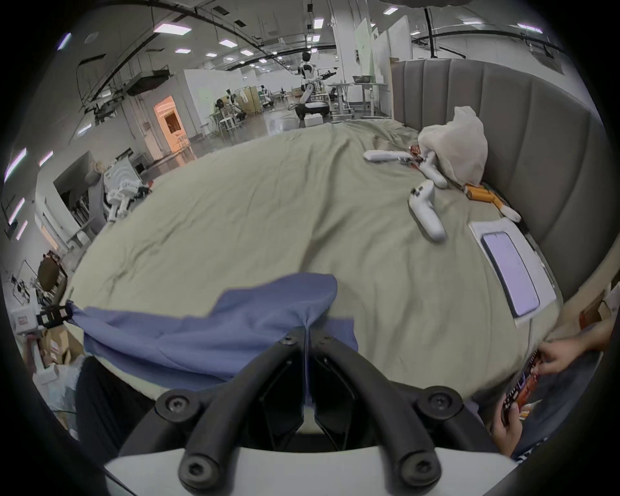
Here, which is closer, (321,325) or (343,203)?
(321,325)

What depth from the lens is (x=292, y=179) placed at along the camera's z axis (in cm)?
46.7

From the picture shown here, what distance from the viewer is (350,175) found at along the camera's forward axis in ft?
1.431

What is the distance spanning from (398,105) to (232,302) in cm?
108.8

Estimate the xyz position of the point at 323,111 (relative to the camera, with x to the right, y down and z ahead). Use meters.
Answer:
(0.254, -2.744, 3.006)

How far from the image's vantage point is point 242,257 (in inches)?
12.14

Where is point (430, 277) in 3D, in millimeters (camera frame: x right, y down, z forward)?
(173, 41, 227)

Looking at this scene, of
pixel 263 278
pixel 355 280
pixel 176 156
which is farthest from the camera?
pixel 176 156

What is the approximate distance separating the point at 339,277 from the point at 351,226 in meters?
0.106

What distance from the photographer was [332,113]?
10.388 feet

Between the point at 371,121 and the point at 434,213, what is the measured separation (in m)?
0.768

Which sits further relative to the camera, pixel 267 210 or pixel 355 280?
pixel 267 210

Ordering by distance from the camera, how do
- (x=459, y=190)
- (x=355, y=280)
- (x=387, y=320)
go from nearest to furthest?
(x=387, y=320), (x=355, y=280), (x=459, y=190)

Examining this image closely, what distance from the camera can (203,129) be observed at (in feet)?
15.692

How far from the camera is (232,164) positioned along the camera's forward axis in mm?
657

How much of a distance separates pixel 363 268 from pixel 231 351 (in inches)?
8.18

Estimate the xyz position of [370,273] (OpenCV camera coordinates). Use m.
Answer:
(0.085, 0.036, 0.250)

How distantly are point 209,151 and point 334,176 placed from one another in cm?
405.5

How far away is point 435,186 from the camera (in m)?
0.366

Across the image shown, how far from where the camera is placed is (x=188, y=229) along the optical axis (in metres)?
0.406

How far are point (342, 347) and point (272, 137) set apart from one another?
1.024m

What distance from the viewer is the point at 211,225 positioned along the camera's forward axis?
0.392 metres

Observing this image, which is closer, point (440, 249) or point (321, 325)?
point (321, 325)
